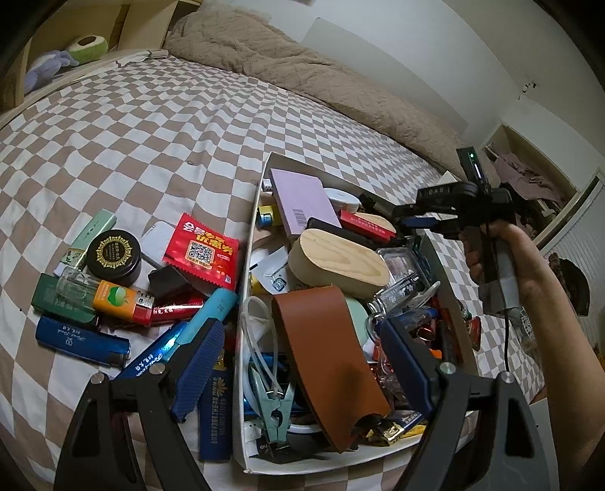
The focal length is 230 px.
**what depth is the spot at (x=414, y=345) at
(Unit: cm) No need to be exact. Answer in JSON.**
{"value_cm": 8}

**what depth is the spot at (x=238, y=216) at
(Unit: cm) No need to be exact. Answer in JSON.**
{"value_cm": 25}

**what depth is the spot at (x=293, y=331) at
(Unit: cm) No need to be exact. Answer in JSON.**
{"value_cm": 13}

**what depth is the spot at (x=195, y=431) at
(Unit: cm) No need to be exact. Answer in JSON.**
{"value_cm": 11}

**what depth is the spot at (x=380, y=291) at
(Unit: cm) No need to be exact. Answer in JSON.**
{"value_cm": 21}

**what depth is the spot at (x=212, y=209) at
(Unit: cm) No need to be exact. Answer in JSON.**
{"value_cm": 24}

